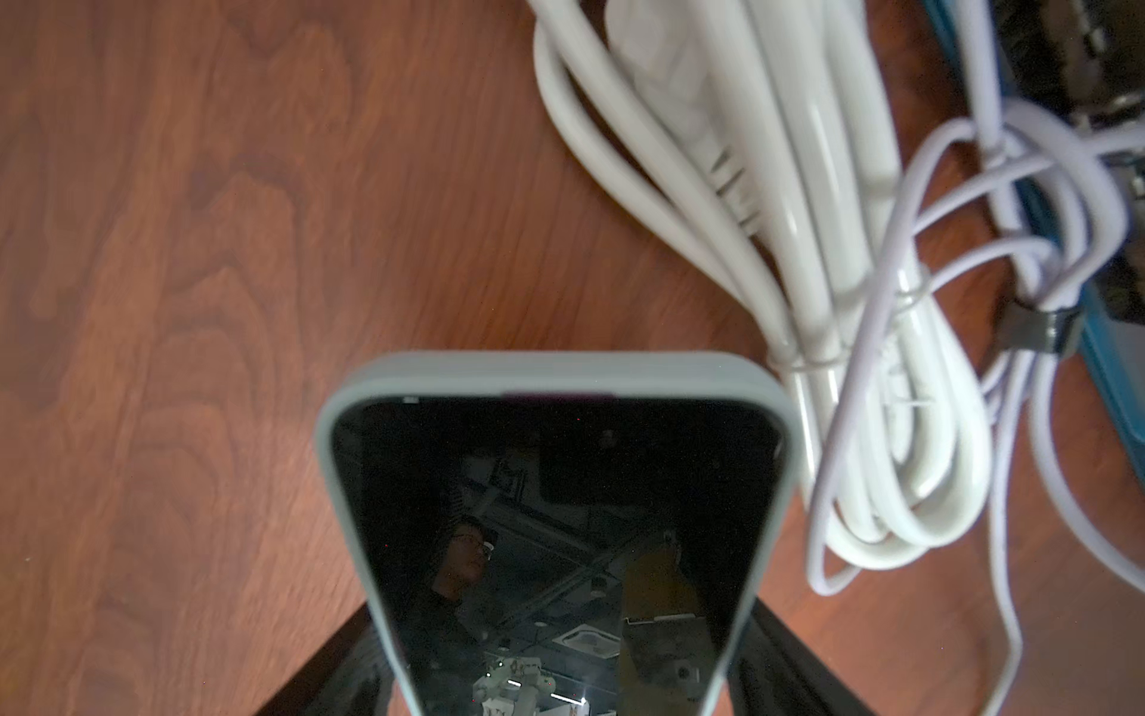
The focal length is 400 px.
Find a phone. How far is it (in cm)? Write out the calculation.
Position in the image: (562, 496)
Opposite edges: (344, 534), (777, 534)
Size in the image = 777 - 344 = 433 px
Actual size ≈ 7.4 cm
Distance from the camera = focal length * actual size / size in the image = 400 * 7.4 / 433 = 6.8 cm
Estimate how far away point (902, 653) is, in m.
0.186
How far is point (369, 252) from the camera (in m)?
0.101
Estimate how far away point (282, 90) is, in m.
0.088
